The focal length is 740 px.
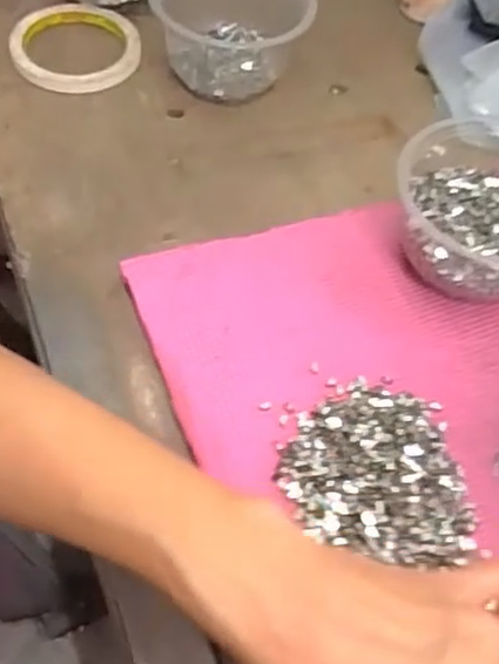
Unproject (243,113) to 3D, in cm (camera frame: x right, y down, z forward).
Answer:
(-0.5, -16.0, 54.5)

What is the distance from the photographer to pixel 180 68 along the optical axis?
559 millimetres

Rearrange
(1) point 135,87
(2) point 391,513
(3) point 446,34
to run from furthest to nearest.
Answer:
1. (3) point 446,34
2. (1) point 135,87
3. (2) point 391,513

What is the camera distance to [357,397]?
406 mm

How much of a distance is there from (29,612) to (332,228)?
0.730m

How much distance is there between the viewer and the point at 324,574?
258 millimetres

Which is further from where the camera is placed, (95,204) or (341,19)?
(341,19)

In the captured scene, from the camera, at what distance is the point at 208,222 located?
492mm

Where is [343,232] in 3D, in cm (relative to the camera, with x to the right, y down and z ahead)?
(5.9, -6.3, 47.8)

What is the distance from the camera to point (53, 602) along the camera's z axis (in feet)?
3.068

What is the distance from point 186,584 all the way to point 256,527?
0.106 feet

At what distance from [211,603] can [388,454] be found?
6.02 inches

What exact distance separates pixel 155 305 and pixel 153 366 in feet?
0.121

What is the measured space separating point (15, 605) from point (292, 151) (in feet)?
2.320

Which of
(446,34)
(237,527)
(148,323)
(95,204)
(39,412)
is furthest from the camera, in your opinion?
(446,34)

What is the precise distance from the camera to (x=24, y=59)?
1.760ft

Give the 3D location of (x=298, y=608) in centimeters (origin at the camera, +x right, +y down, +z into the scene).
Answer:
(1.7, 9.4, 25.1)

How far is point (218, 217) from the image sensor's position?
19.51 inches

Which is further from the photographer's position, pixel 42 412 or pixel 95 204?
pixel 95 204

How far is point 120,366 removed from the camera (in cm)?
42.2

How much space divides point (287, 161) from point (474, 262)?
0.534 ft

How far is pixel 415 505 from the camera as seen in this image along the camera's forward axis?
1.206ft

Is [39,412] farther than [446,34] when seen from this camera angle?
No
